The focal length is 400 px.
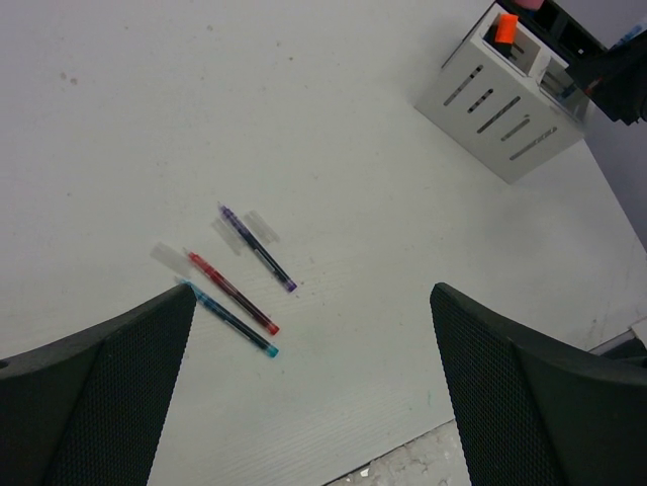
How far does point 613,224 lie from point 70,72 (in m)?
0.806

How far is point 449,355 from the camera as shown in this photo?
0.429ft

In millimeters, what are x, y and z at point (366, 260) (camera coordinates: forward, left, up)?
(460, -43, -17)

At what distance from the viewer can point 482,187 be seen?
0.576 meters

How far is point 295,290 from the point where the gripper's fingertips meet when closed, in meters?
0.271

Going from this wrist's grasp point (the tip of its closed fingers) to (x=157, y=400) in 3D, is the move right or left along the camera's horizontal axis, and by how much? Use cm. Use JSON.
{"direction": "left", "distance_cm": 4.4}

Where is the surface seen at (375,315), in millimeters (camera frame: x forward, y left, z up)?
(440, -51, -77)

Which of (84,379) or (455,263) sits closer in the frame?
(84,379)

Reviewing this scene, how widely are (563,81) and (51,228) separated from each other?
63.5 cm

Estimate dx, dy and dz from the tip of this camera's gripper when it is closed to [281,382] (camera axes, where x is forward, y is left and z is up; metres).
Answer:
(0.231, 0.038, -0.106)

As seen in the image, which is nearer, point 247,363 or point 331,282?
point 247,363

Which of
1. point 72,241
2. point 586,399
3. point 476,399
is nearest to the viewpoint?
point 586,399

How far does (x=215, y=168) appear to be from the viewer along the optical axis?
1.424 ft

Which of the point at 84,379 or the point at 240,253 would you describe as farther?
the point at 240,253

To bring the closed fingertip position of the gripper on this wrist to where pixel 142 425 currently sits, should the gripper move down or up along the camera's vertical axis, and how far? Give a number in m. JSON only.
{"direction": "down", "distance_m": 0.026}

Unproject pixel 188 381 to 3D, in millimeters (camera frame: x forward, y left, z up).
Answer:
(350, 126, -121)

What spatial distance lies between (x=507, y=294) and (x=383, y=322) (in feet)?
0.638

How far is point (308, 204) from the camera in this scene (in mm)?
460

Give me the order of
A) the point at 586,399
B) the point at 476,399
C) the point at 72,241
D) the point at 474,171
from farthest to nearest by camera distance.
the point at 474,171, the point at 72,241, the point at 476,399, the point at 586,399

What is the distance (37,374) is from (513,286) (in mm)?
547

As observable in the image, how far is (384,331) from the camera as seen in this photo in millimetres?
437

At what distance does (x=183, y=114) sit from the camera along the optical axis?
44.3 centimetres

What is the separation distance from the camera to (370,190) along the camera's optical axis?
50.0 centimetres

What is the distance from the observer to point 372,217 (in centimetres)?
48.6

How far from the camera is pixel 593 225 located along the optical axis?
0.639 meters

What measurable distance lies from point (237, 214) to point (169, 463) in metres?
0.239

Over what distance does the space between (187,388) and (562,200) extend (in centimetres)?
61.1
